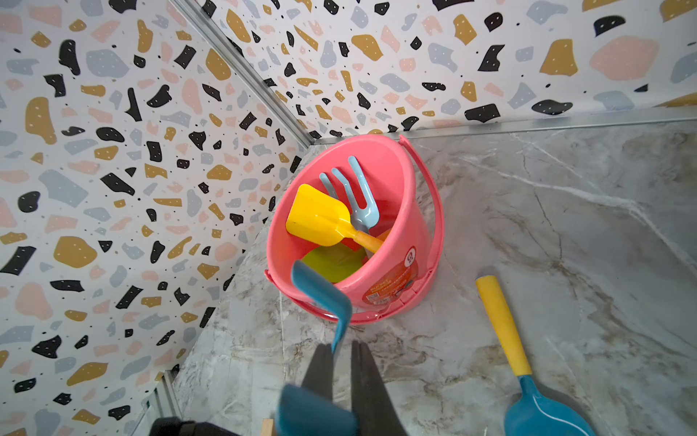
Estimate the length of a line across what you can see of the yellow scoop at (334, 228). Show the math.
Real size: about 6.1 cm
Endpoints: (328, 246), (344, 205)
Size in the image = sqrt((344 - 328)^2 + (246 - 205)^2) = 44 px
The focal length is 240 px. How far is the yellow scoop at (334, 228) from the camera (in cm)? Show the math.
Distance = focal length * real size / size in the image = 240 * 6.1 / 44 = 33.3 cm
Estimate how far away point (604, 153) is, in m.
0.314
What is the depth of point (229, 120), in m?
0.658
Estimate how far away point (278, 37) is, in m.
0.523
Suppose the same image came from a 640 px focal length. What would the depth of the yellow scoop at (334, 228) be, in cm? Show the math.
Distance = focal length * real size / size in the image = 640 * 6.1 / 44 = 88.7 cm
